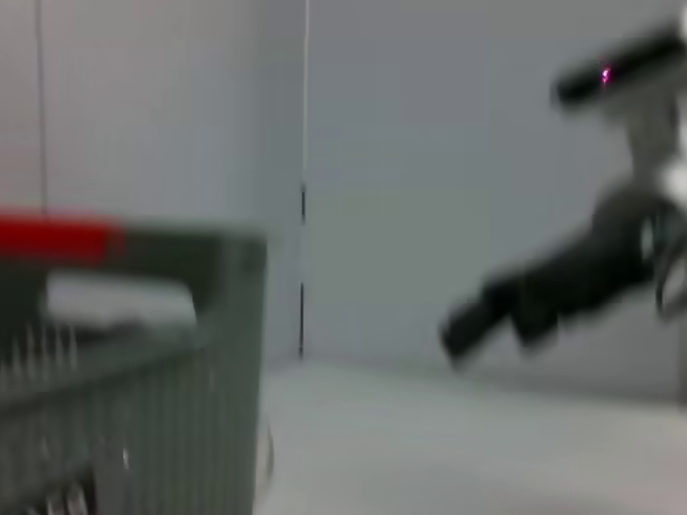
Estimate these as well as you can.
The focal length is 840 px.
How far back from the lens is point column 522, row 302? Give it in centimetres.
42.4 centimetres
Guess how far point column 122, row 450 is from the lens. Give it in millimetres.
304 millimetres
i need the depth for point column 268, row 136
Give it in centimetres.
85.6 centimetres
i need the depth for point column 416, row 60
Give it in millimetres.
879 millimetres
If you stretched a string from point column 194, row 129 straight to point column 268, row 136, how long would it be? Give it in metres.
0.123 metres
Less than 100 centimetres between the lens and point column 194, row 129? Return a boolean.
true
